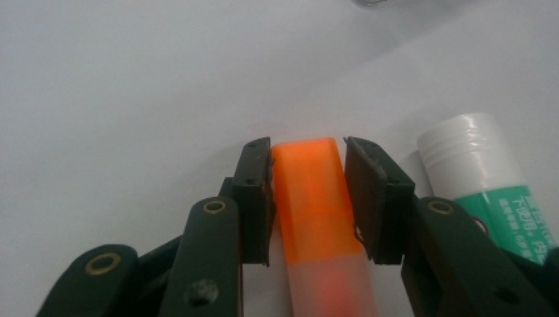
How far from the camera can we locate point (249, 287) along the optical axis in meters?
0.097

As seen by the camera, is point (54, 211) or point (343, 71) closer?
point (54, 211)

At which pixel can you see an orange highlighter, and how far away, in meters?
(310, 198), 0.083 meters

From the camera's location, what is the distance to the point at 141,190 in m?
0.110

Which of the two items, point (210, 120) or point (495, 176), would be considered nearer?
point (495, 176)

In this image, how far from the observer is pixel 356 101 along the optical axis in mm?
125

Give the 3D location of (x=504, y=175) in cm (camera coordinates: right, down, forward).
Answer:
(6.9, 0.5, 8.7)

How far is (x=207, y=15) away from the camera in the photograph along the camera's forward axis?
14.5 cm

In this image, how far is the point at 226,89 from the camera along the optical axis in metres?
0.128

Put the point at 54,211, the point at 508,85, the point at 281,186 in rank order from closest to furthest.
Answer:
the point at 281,186, the point at 54,211, the point at 508,85

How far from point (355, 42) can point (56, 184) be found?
0.143 meters

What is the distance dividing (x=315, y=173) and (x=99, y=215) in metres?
0.082

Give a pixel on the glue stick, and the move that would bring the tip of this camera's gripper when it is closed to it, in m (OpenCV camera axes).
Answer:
(487,192), offset (0.053, 0.008, -0.026)

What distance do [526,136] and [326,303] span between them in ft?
0.362

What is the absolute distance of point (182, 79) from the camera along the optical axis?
0.425 feet

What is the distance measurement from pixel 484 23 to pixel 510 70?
0.030m

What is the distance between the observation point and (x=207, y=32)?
141 millimetres

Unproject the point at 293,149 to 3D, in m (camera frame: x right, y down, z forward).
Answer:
(0.004, -0.003, 0.089)

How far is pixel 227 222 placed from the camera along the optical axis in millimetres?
66
